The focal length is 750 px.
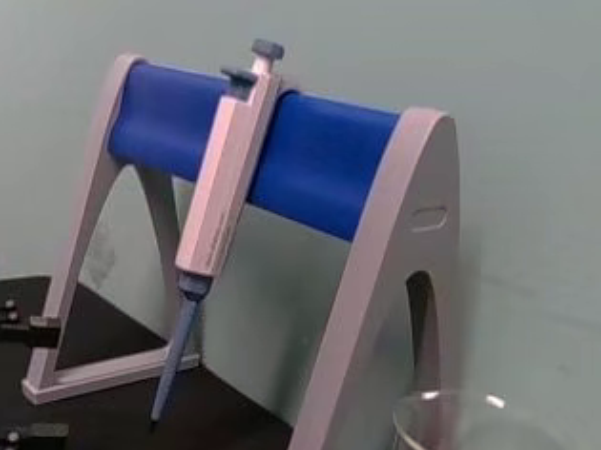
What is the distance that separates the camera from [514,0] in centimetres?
43.9

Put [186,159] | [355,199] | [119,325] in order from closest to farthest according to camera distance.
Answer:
[355,199], [186,159], [119,325]

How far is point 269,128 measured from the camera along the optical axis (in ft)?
1.46

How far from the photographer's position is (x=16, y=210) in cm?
98.6

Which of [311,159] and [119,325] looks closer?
[311,159]

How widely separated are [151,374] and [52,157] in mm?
358

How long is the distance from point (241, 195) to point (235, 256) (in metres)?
0.21

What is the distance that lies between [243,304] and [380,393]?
0.16m

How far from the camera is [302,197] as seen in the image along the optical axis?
422 mm

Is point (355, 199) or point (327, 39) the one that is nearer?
point (355, 199)

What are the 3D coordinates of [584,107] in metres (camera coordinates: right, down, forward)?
(0.146, -0.059, 0.413)

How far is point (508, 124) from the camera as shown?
0.45 metres

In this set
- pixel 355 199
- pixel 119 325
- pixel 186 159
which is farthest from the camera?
pixel 119 325

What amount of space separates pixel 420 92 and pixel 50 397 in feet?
1.20

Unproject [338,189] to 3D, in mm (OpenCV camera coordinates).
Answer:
(19, -18, 406)

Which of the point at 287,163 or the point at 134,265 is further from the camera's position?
the point at 134,265

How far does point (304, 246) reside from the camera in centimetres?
58.1

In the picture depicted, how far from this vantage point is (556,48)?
1.386 feet

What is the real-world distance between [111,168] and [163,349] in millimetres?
196

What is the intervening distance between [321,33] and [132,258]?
340 mm

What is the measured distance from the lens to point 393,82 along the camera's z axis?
19.84 inches

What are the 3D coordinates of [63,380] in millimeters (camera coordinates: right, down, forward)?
(-195, 128, 596)

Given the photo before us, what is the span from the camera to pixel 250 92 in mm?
430
